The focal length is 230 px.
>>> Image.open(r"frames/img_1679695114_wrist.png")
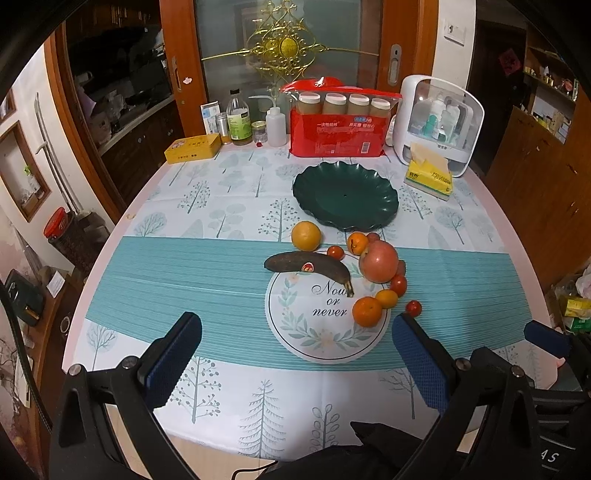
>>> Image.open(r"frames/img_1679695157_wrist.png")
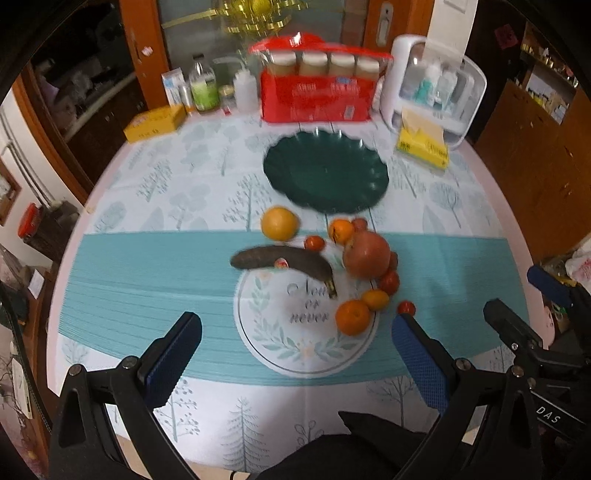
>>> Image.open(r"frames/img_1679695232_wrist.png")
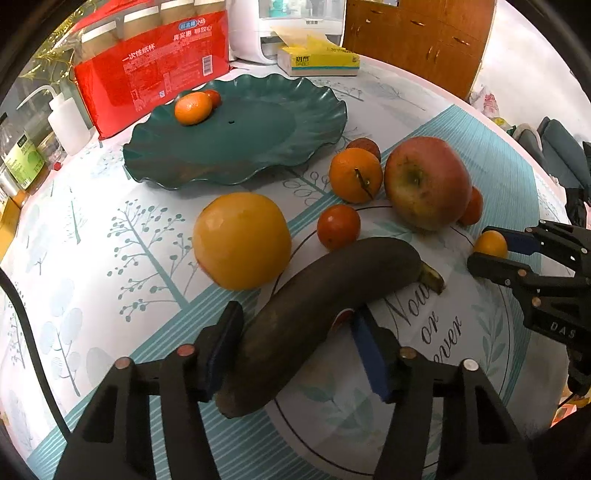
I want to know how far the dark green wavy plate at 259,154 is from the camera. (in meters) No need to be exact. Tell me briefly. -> 0.19 metres.
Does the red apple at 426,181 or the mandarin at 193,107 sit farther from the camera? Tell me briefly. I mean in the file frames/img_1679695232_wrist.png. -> Farther: the mandarin
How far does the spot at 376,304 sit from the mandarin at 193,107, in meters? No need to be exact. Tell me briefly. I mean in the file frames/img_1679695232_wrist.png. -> Roughly 0.26 metres in a straight line.
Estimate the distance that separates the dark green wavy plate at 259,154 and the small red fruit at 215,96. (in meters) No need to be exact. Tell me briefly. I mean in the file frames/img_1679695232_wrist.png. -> Somewhere around 0.14 metres.
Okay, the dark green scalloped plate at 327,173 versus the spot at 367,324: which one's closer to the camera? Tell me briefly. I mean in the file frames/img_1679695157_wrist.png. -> The spot at 367,324.
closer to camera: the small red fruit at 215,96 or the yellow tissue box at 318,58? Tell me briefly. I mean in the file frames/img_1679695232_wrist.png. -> That's the small red fruit.
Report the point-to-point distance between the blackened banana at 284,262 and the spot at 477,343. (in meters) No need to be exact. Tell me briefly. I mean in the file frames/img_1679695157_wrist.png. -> That's roughly 0.36 metres.
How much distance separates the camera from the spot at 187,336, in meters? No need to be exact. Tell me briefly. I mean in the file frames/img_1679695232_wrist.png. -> Its depth is about 0.12 metres.
